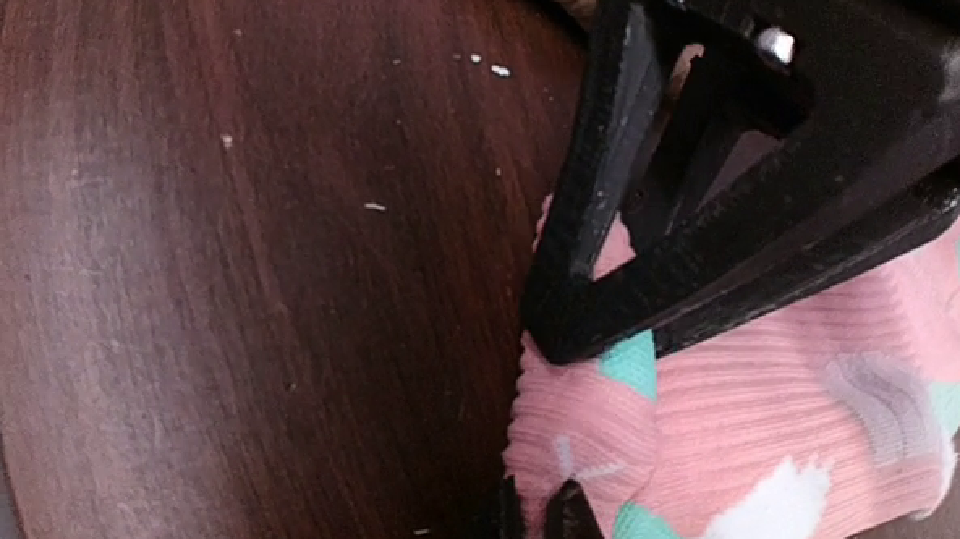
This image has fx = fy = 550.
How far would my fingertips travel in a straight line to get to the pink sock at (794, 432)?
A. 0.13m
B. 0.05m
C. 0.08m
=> C. 0.08m
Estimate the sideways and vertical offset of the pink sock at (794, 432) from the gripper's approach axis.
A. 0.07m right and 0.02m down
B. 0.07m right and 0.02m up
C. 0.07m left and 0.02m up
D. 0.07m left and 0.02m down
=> A. 0.07m right and 0.02m down
